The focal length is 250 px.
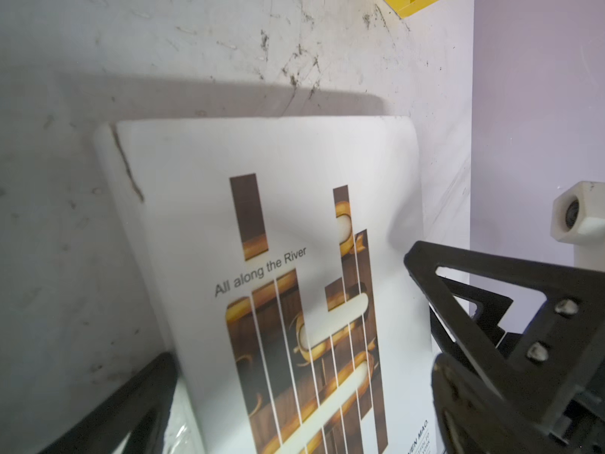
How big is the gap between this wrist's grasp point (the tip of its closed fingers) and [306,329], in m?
0.026

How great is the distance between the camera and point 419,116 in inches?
9.26

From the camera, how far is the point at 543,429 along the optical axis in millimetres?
90

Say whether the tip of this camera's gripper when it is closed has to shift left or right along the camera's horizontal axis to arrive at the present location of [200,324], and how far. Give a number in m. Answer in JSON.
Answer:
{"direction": "left", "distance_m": 0.036}

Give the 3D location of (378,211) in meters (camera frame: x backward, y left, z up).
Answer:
(-0.149, -0.045, 0.008)

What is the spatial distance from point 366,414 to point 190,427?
10.6 centimetres

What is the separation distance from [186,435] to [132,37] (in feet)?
0.447

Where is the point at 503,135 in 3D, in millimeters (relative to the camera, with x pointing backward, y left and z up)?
(-360, -289, 122)

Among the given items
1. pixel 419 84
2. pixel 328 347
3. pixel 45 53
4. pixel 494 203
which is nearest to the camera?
pixel 45 53

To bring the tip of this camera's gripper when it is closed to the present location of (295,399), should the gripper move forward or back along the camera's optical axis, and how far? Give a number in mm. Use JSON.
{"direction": "forward", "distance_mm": 23}

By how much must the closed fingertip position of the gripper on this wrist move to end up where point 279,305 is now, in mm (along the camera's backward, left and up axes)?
(-16, 11, 18)

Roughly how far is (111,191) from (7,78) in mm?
34

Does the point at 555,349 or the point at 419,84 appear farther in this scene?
the point at 419,84

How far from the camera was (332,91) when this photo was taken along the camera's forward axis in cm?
15.1

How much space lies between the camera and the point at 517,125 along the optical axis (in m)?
0.348

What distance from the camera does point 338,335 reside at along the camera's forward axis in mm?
135

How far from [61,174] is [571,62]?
503 millimetres

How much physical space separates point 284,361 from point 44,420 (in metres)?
0.077

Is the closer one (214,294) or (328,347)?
(214,294)

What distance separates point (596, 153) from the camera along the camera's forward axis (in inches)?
12.24

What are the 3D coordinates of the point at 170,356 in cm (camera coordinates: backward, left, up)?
(-9.2, 4.7, -4.3)

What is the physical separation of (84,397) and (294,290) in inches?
3.02

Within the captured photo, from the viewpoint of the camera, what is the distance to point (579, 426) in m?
0.101

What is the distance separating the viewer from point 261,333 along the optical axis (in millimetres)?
105

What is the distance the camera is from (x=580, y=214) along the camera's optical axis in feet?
0.501

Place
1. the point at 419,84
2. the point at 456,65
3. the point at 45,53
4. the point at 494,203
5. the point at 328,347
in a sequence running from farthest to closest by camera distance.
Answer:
1. the point at 494,203
2. the point at 456,65
3. the point at 419,84
4. the point at 328,347
5. the point at 45,53

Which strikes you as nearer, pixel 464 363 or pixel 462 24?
pixel 464 363
